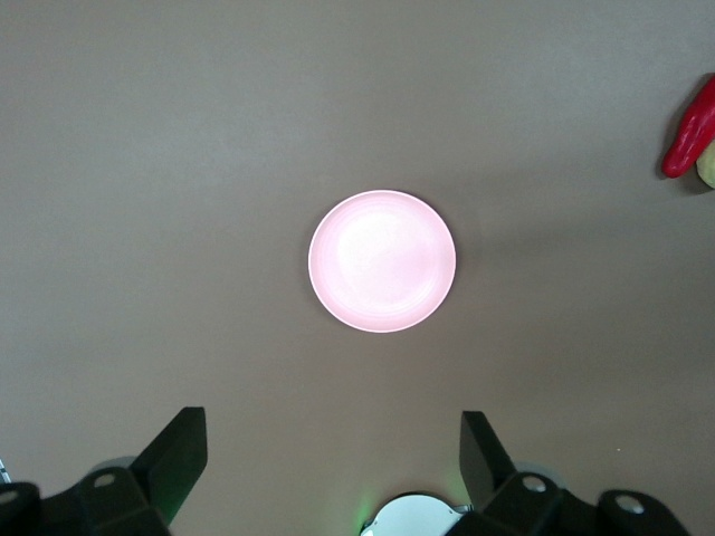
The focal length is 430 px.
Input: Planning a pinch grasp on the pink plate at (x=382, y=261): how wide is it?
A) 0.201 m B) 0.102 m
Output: A
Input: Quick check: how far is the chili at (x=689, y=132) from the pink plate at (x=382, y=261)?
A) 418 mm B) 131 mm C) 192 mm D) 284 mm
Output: A
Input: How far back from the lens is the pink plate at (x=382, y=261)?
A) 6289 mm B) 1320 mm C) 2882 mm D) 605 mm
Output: D
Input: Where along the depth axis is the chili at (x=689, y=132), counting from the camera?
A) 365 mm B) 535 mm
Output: B
